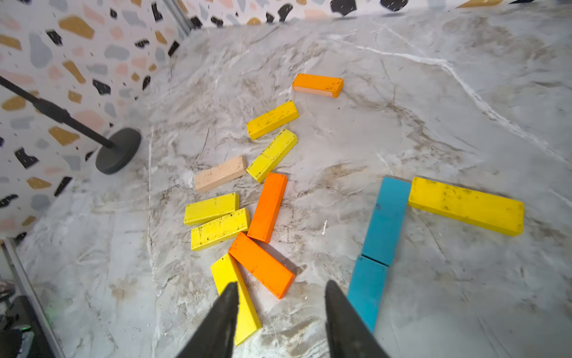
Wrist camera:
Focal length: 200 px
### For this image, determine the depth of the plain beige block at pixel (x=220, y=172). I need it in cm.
32.7

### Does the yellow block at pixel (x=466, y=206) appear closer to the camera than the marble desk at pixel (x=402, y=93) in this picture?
Yes

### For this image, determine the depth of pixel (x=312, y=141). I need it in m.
0.312

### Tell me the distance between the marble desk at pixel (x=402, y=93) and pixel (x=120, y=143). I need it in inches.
22.8

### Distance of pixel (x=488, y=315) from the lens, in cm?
17.2

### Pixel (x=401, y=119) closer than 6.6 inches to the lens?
No

